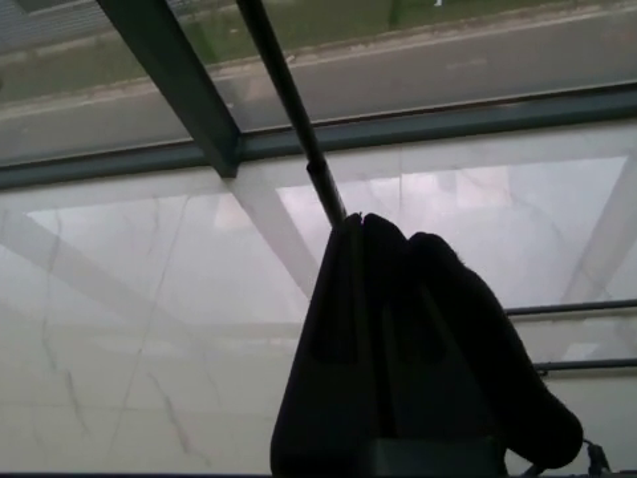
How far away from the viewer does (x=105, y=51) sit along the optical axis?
1.40 metres

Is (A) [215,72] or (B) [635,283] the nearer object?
(B) [635,283]

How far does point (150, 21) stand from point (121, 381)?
1.02 metres

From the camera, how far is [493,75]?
4.371 feet

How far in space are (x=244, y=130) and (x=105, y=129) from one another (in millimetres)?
566

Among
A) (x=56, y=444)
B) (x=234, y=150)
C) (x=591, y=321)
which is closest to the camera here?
(x=591, y=321)

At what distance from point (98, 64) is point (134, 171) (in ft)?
1.36

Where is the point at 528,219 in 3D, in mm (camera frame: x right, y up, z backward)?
(592, 54, -1219)

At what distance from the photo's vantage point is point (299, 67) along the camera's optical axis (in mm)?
1371

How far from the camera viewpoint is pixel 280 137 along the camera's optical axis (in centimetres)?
155.1

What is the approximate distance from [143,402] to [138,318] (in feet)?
0.89

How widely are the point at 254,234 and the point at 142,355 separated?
1.638 feet

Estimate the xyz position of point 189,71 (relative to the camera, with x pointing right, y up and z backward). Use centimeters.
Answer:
(-39.0, 50.5, -131.2)

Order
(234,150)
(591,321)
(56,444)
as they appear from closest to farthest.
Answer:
1. (591,321)
2. (56,444)
3. (234,150)

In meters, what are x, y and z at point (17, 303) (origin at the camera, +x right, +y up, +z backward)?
(-1.071, -0.229, -1.547)

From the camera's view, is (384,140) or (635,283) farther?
(384,140)

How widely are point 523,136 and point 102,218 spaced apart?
1.50 m

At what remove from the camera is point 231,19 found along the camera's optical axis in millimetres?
1254

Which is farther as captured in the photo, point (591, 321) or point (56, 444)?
point (56, 444)

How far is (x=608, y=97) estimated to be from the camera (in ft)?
4.28

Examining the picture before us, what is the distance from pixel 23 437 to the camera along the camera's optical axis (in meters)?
1.28

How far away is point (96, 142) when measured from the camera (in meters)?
1.77

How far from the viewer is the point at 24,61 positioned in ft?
4.80
